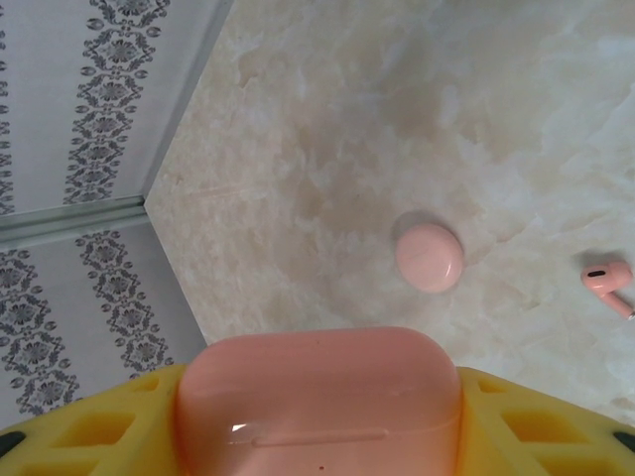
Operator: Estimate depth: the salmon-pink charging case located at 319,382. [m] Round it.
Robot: It's 0.07 metres away.
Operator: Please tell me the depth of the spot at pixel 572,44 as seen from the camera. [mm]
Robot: Approximately 196 millimetres.
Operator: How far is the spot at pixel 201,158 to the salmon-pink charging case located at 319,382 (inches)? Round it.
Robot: Best guess: 18 inches.
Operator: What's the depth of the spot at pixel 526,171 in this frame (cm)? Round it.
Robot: Its depth is about 23 centimetres.
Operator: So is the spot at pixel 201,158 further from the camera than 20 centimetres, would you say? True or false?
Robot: True
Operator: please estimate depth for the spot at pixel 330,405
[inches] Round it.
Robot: Somewhere near 3 inches.
